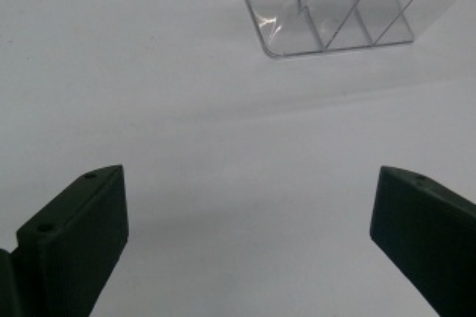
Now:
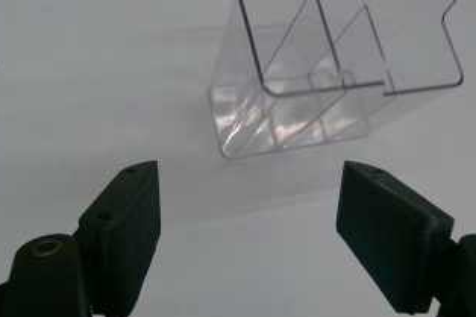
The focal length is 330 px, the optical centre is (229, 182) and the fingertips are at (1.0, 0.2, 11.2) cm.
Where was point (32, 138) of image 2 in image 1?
[63, 33]
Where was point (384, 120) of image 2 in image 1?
[425, 22]
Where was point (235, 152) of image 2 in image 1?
[280, 50]
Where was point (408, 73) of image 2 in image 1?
out of view
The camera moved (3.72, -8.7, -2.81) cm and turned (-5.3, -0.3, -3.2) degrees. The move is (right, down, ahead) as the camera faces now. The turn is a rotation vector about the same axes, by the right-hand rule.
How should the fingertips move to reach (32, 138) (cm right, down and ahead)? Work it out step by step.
Match in image 1: (63, 33)
Lens distortion: small
Without the rotation = (63, 33) rotated by (5.3, 0.3, 3.2) degrees = (67, -15)
Disparity in y = -15 − 138 = -153 px
Pixels from centre = -15 − 182 = -197 px
Depth = (focal length × move down − pixels from centre × move ahead) / disparity = (330 × (-8.7) − (-197) × (-2.81)) / (-153) = (-2871 − 553.57) / (-153) = -3424.57 / (-153) = 22.4 cm
Right of the camera = (x − centre x) × depth / focal length = (32 − 229) × 22.4 / 330 = -13.4 cm
Down from the camera = (y − centre y) × depth / focal length = (138 − 182) × 22.4 / 330 = -3.0 cm
Offset = (right, down, depth) − fingertips = (-13.4, -3.0, 22.4) − (1.0, 0.2, 11.2) = (-14.4, -3.2, 11.2) cm
Would closing now pinch that exact spot? no
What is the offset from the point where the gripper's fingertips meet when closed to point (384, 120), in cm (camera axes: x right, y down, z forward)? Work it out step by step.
Match in image 1: (425, 22)
Lens distortion: small
Without the rotation = (425, 22) rotated by (5.3, 0.3, 3.2) degrees = (447, -6)
Disparity in y = -6 − 120 = -126 px
Pixels from centre = -6 − 182 = -188 px
Depth = (focal length × move down − pixels from centre × move ahead) / disparity = (330 × (-8.7) − (-188) × (-2.81)) / (-126) = (-2871 − 528.28) / (-126) = -3399.28 / (-126) = 27.0 cm
Right of the camera = (x − centre x) × depth / focal length = (384 − 229) × 27.0 / 330 = 12.7 cm
Down from the camera = (y − centre y) × depth / focal length = (120 − 182) × 27.0 / 330 = -5.1 cm
Offset = (right, down, depth) − fingertips = (12.7, -5.1, 27.0) − (1.0, 0.2, 11.2) = (11.7, -5.3, 15.8) cm
Would closing now pinch that exact spot? no
